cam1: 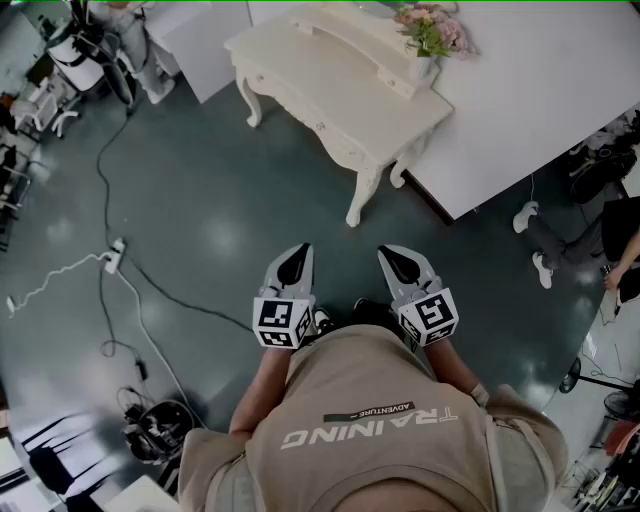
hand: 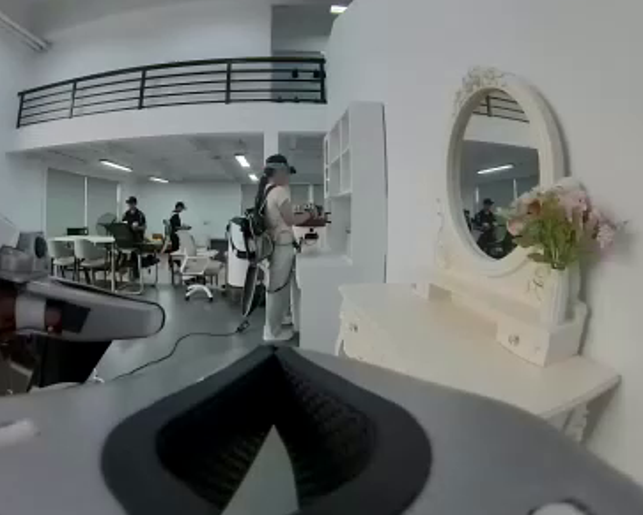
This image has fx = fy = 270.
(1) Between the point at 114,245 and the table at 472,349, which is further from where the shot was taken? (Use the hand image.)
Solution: the point at 114,245
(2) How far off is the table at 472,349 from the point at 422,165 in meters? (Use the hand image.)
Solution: 0.95 meters
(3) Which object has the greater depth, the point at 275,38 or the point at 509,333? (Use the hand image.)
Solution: the point at 275,38
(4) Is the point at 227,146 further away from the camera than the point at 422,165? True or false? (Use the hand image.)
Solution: true
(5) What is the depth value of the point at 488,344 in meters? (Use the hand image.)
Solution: 0.67 meters
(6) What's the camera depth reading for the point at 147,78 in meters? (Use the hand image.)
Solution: 2.93 meters
